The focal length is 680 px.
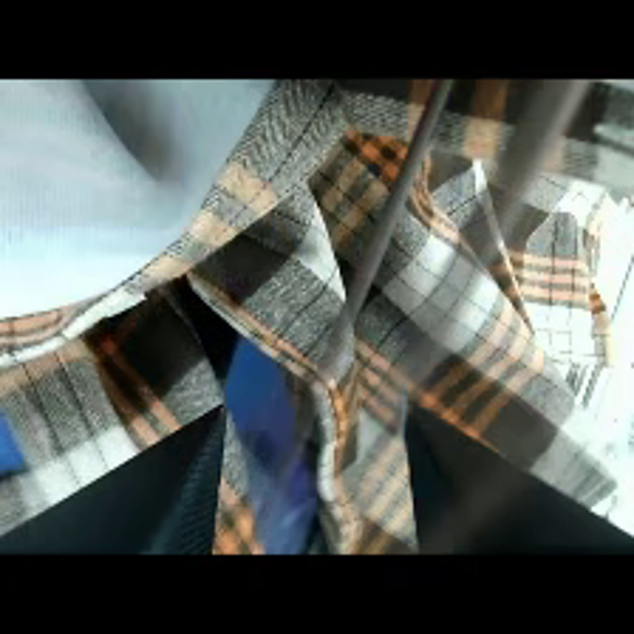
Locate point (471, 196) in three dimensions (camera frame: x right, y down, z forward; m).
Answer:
(0.093, -0.069, 0.361)

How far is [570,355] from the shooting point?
41.2 centimetres

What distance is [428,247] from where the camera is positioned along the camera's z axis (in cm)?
33.6

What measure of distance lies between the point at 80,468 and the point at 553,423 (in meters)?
0.248

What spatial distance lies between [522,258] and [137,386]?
244 millimetres

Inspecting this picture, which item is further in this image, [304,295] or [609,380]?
[609,380]

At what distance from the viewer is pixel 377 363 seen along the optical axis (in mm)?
365

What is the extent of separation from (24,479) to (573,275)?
322 mm

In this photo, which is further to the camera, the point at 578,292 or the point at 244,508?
the point at 578,292

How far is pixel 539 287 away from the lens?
406 mm

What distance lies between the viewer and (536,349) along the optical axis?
357 millimetres

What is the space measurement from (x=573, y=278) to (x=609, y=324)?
4.2 centimetres

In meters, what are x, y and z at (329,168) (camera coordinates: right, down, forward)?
(0.017, -0.078, 0.332)

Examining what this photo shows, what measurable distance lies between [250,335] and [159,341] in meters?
0.038

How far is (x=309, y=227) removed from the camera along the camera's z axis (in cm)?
28.5

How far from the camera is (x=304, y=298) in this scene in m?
0.283

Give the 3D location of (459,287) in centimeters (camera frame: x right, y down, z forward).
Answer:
(8.3, -2.0, 34.5)

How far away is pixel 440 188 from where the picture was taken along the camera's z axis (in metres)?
0.350

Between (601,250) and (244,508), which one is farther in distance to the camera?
(601,250)

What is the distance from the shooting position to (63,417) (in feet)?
0.837

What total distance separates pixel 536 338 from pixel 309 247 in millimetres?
148
